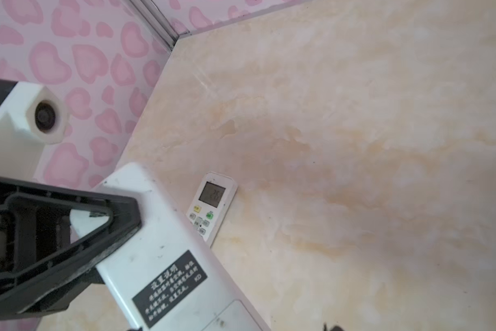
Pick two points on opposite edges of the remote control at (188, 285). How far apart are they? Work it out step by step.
True size ~ 5.4 cm
Edge pixels: (129, 322), (222, 265)
Size in the image = sqrt((222 - 129)**2 + (322 - 265)**2) = 109 px
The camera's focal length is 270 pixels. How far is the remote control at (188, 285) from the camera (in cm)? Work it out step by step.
Distance = focal length * true size / size in the image = 270 * 5.4 / 109 = 13.4 cm
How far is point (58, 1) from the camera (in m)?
0.523
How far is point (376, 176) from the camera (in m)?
0.270
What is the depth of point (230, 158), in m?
0.394
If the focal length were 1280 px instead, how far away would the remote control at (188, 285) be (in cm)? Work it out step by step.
Distance = focal length * true size / size in the image = 1280 * 5.4 / 109 = 63.4 cm
